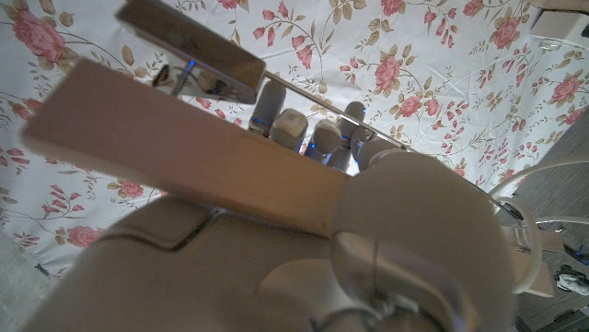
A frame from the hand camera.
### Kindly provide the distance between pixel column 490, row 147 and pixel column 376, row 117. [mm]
438mm

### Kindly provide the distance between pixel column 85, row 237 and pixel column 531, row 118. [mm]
1306mm

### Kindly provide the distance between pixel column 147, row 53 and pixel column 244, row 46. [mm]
157mm

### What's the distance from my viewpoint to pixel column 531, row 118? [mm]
629mm

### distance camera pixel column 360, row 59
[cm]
40.8cm

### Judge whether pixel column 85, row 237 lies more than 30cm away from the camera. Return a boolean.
true

